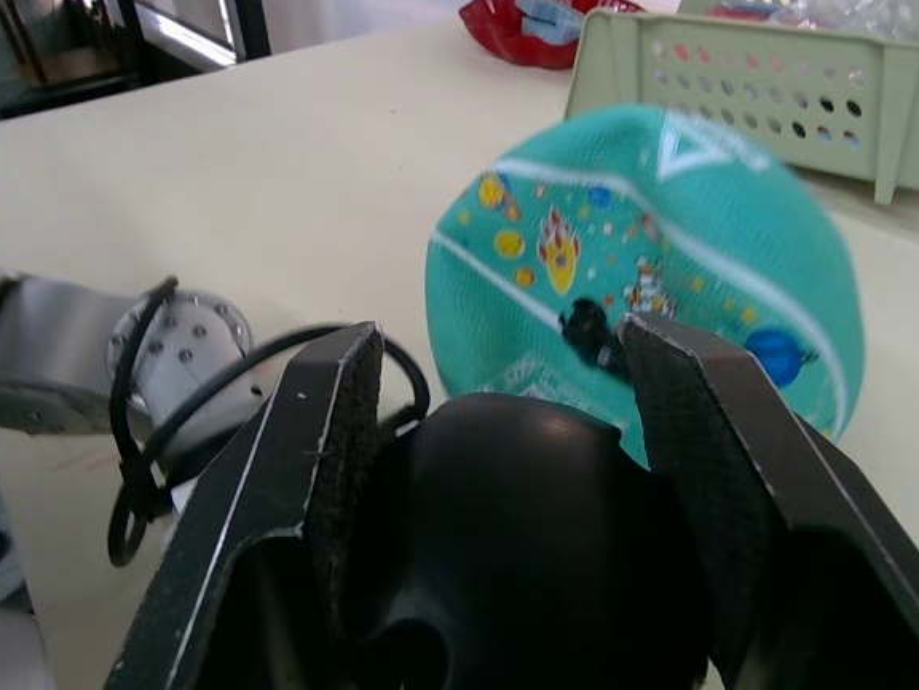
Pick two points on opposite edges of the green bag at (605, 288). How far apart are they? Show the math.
Actual size ≈ 16.3 cm
Opposite edges: (428, 311), (849, 257)
Size in the image = √((849 - 428)² + (311 - 257)²) = 424 px
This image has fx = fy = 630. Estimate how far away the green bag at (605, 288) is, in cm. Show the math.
Distance from the camera = focal length × actual size / size in the image = 630 × 16.3 / 424 = 24.2 cm
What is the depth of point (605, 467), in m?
0.078
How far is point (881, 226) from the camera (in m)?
0.445
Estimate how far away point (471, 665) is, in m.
0.062
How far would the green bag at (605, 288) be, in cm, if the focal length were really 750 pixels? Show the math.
Distance from the camera = focal length × actual size / size in the image = 750 × 16.3 / 424 = 28.8 cm
